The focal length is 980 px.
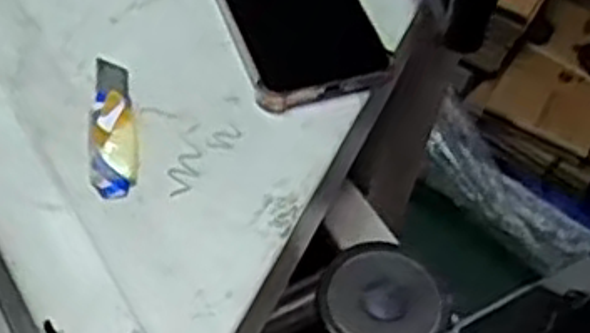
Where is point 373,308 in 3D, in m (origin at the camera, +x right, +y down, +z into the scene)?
(0.044, 0.080, 0.564)

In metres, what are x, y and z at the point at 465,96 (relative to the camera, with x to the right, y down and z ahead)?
(0.246, -0.102, 1.439)

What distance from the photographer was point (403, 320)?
563 mm

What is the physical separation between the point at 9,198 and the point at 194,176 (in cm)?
9.9

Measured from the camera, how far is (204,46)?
55.9cm

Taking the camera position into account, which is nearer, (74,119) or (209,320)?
(209,320)

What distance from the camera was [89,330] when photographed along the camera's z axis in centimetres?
41.6

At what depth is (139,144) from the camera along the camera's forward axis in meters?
0.51

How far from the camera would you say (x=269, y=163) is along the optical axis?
1.688ft

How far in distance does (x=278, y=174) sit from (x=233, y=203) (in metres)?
0.03

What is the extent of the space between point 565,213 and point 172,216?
1029mm

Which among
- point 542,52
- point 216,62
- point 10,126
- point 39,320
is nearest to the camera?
point 39,320

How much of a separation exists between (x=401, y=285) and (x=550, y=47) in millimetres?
990

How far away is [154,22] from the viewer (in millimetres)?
568

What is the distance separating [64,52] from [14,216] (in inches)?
5.34

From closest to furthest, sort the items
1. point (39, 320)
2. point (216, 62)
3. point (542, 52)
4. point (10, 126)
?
point (39, 320)
point (10, 126)
point (216, 62)
point (542, 52)

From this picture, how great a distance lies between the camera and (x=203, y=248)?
48.4cm

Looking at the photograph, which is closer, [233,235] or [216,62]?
[233,235]

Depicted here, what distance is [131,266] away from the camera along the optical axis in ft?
1.49

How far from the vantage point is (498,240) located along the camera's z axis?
4.793 ft

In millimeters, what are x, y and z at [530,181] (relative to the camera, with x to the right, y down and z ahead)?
(336, 21, 1430)

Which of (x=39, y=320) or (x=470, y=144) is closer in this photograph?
(x=39, y=320)

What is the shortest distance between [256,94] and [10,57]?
0.450 feet
